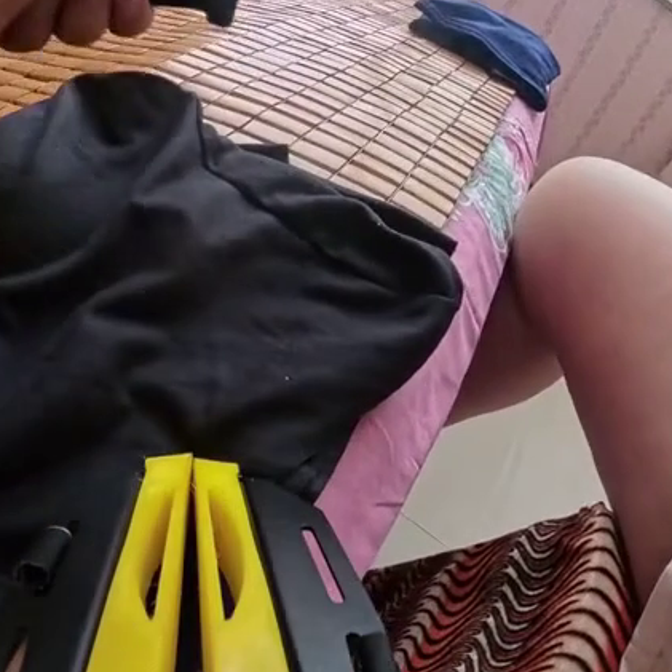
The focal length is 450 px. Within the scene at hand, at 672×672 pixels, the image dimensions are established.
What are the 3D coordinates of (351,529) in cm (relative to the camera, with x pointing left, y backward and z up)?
(-1.0, -19.0, -8.4)

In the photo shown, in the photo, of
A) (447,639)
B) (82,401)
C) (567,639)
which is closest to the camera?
(82,401)

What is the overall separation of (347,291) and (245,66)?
0.298 metres

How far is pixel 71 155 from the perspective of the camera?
23.7 centimetres

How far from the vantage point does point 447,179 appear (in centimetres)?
36.7

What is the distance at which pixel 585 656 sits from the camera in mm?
184

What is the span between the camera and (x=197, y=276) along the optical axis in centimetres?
21.2

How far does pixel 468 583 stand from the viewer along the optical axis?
0.307 meters

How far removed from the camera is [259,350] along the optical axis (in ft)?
0.655

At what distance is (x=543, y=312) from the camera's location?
1.226 feet

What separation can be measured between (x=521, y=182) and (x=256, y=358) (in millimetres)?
391

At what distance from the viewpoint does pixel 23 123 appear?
0.244m

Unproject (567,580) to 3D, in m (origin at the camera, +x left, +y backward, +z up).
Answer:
(-0.151, -0.236, -0.133)

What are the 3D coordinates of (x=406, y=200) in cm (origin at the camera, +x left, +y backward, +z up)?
(-5.2, -32.4, 9.6)

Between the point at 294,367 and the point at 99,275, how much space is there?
10.3cm

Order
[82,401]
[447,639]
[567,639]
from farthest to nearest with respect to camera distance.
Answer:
[447,639]
[567,639]
[82,401]

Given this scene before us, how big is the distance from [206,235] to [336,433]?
4.73 inches

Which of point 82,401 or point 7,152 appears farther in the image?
point 7,152

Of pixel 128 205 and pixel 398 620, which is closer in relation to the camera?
pixel 128 205

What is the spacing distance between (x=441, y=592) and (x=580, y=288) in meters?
0.255

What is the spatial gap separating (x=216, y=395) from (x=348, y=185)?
192 mm

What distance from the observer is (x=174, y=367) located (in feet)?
0.592

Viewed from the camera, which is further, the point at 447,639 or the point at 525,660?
the point at 447,639
